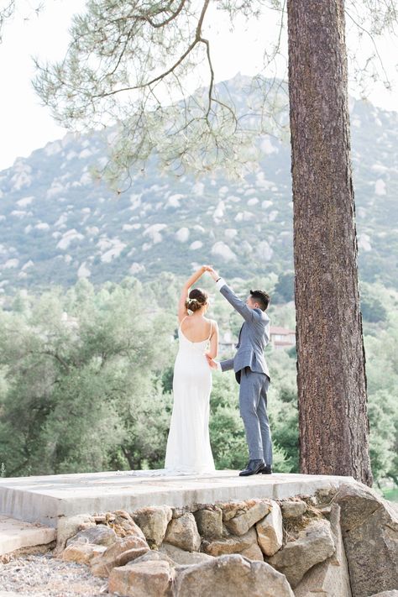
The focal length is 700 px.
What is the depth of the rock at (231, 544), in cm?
397.9
